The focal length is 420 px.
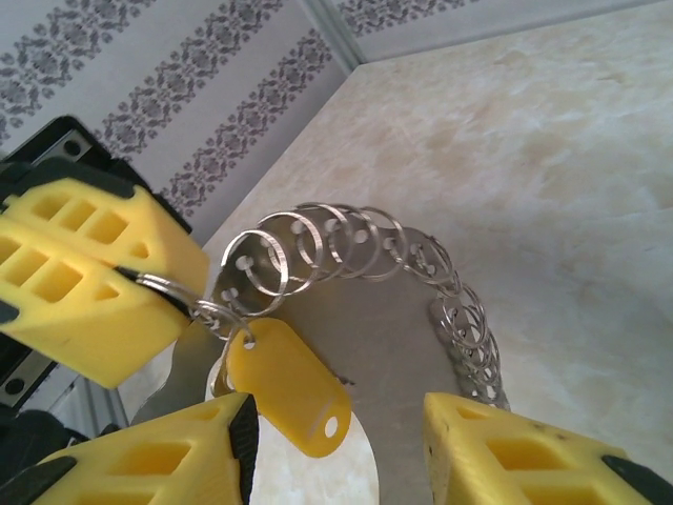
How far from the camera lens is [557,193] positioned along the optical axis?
351mm

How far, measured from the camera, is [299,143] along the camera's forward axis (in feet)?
2.460

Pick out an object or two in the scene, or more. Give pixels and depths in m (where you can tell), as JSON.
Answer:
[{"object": "bench", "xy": [547, 158], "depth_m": 0.382}, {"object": "key", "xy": [289, 384]}, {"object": "keyring", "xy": [358, 242]}]

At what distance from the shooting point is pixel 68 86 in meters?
0.603

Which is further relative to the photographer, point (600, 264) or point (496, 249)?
point (496, 249)

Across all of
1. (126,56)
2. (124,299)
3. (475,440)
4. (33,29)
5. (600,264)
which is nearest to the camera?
(475,440)

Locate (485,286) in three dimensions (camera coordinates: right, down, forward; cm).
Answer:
(12.2, 2.4, 33.8)

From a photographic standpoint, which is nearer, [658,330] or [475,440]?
[475,440]

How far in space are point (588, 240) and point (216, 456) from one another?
0.324 m

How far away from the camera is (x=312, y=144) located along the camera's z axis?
71.2 cm

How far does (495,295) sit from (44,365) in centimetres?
29.3

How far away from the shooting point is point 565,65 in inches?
17.61

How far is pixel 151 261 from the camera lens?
4.19 inches

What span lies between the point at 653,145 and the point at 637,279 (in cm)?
12.7

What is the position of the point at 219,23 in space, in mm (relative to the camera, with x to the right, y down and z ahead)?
(-201, -399, 702)

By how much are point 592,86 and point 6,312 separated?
485mm

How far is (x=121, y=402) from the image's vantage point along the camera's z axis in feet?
1.853

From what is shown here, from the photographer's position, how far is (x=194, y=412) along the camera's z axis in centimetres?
8.0
